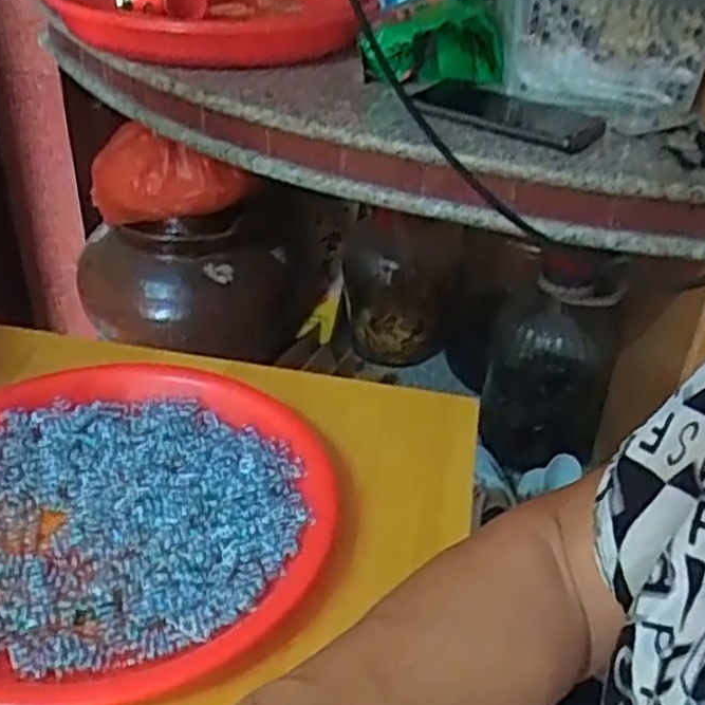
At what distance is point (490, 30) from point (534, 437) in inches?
21.52

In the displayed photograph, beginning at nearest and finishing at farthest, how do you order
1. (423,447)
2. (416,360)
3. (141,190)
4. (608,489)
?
(608,489)
(423,447)
(141,190)
(416,360)

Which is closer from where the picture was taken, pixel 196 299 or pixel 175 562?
pixel 175 562

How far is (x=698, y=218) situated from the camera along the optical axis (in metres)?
0.66

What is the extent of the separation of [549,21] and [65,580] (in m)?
0.62

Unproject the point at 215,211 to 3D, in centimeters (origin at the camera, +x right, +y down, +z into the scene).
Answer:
(-18.0, -18.4, 109.4)

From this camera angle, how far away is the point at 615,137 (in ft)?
2.39

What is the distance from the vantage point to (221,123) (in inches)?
30.17

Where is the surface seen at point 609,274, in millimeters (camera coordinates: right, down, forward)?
(322, -98, 1038)

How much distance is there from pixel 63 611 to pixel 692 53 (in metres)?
0.70

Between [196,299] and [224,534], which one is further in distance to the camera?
[196,299]

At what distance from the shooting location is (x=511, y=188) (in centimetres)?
68.7

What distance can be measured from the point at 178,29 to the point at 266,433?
0.51 m

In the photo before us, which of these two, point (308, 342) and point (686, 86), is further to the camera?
point (308, 342)

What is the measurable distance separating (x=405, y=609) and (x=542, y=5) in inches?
23.87

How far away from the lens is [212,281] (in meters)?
1.12

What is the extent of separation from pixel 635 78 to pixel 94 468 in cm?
59.6

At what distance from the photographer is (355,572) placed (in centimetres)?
44.1

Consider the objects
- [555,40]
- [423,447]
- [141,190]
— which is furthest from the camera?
[141,190]

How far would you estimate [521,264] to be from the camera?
127.5cm

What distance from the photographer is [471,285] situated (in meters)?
1.32

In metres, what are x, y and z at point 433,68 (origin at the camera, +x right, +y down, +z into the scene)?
(0.084, -0.292, 0.853)

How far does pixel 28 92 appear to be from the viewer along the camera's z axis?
3.725 feet
